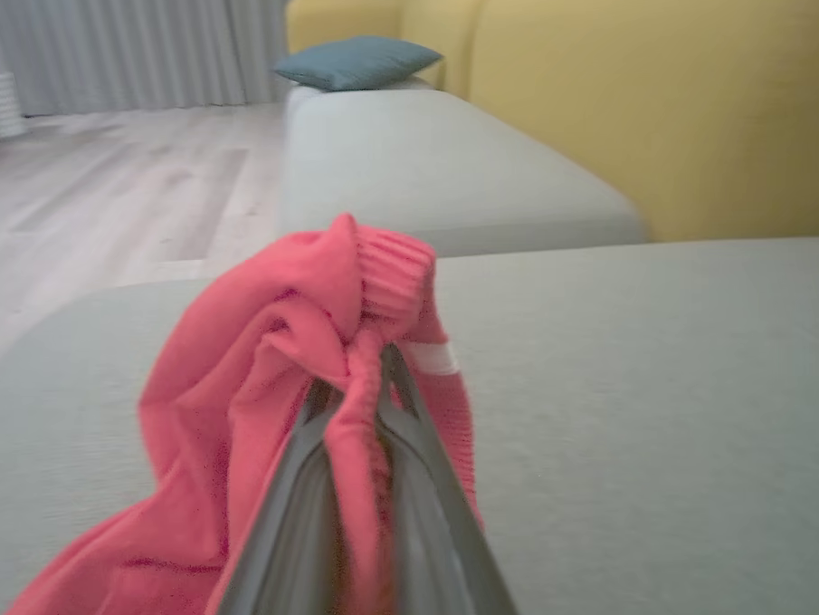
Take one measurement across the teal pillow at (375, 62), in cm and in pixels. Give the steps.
True size ~ 62.6 cm
Edge pixels: (275, 66), (438, 60)
Size in the image = sqrt((438 - 275)**2 + (66 - 60)**2) = 163 px
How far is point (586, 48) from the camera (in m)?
0.842
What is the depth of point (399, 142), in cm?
86.8
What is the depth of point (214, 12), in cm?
306.9
